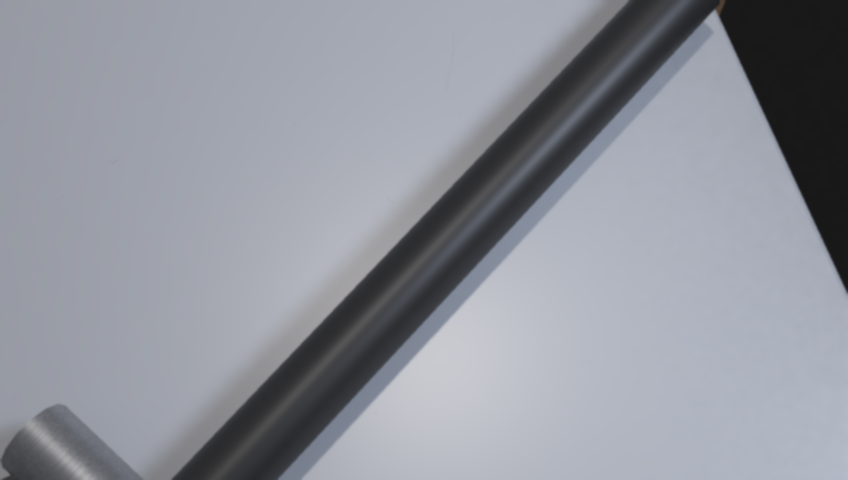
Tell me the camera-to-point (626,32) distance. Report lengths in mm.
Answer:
about 492 millimetres
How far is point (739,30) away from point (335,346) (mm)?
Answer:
about 464 millimetres
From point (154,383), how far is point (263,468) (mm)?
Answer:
about 57 millimetres
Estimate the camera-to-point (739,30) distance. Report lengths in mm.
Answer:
about 835 millimetres
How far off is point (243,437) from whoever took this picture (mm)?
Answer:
about 443 millimetres
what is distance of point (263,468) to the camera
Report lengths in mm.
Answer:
about 443 millimetres
